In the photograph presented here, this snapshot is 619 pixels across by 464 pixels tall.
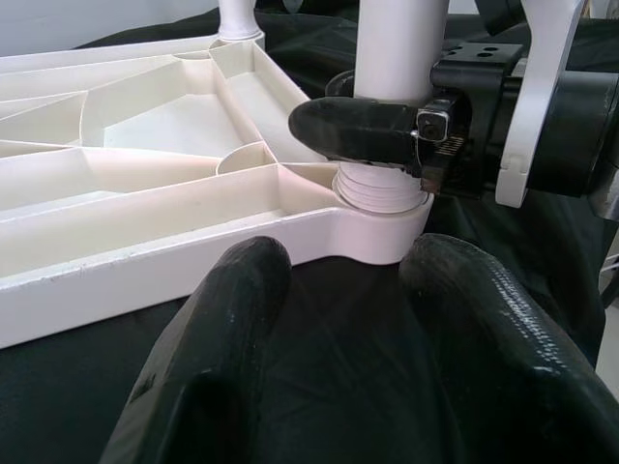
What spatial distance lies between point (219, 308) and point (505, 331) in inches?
1.55

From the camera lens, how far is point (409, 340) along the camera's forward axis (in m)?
0.078

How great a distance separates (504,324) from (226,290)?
4.0cm

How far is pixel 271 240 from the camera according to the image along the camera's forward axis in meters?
0.093

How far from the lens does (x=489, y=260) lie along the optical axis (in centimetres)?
6.3

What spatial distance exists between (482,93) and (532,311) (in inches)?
1.18

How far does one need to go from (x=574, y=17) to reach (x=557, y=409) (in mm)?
44

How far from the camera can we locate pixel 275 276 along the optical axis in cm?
7.7

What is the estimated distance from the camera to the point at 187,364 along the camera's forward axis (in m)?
0.049

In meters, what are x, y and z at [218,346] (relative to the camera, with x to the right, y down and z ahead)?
(-0.012, 0.015, 0.051)

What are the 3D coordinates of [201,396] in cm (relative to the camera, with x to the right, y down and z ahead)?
(-1.4, 2.0, 4.8)

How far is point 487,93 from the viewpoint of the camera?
0.050 metres

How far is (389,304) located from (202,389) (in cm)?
4.9

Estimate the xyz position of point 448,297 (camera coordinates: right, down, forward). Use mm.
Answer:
(22, 11, 65)

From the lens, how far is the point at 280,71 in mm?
173

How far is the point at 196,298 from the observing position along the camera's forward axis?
0.062 m

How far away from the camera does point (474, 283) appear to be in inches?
2.38
